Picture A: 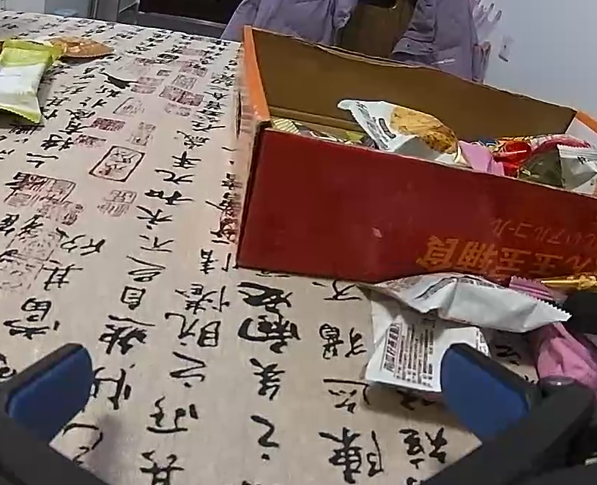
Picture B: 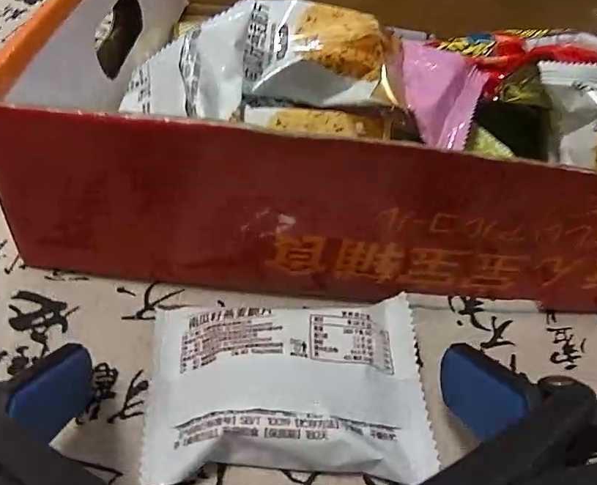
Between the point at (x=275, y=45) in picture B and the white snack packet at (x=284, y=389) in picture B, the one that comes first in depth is the white snack packet at (x=284, y=389) in picture B.
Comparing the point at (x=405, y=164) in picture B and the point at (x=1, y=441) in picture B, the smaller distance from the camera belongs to the point at (x=1, y=441) in picture B.
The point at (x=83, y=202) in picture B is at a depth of 152 millimeters.
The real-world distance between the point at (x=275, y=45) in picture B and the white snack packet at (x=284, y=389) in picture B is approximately 128 millimeters.
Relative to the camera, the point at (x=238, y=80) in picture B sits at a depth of 175 millimeters.
